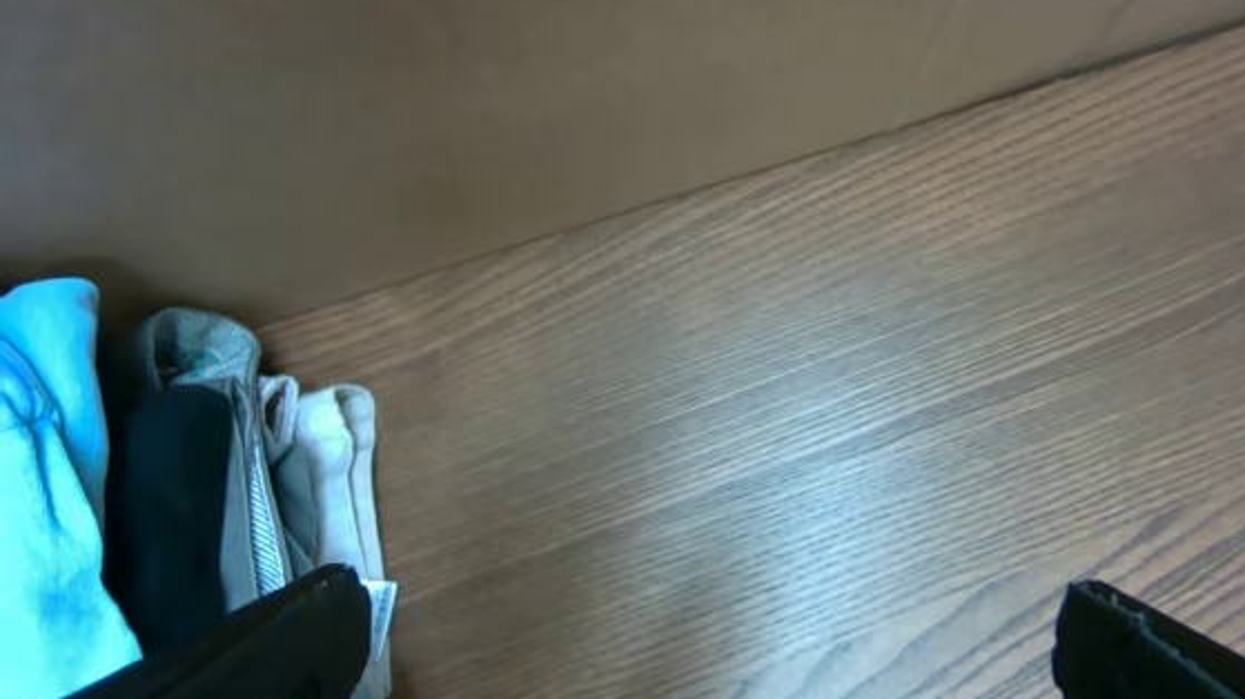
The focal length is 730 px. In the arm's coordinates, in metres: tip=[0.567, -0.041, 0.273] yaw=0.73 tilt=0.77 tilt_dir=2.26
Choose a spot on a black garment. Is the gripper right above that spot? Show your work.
Black garment: pixel (165, 493)
Going straight down, the gripper lands at: (690, 592)
Error right in the picture ≈ -0.190 m
Error up in the picture ≈ 0.032 m
Picture right, in the arm's axes = (cos(yaw), sin(yaw)) = (cos(0.73), sin(0.73)) = (0.745, 0.667)
Picture up, in the arm's axes = (-sin(yaw), cos(yaw)) = (-0.667, 0.745)
Move = error right × picture right + error up × picture up = -0.190 × (0.745, 0.667) + 0.032 × (-0.667, 0.745) = (-0.163, -0.103) m
New position = tip + move = (0.567, -0.041) + (-0.163, -0.103) = (0.404, -0.144) m
Distance to move = √((-0.163)² + (-0.103)²) = 0.193 m
Lined up (within 0.02 m)? 0.193 ≥ 0.02, so no
